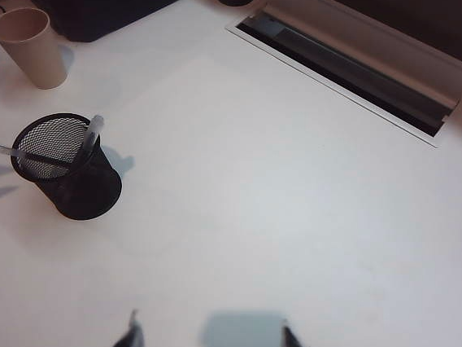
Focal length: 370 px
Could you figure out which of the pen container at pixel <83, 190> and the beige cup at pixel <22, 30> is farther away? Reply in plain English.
Comparing the beige cup at pixel <22, 30> and the pen container at pixel <83, 190>, the more distant object is the beige cup.
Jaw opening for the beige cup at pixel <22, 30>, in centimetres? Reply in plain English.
To grasp the beige cup at pixel <22, 30>, the gripper must open about 6.7 centimeters.
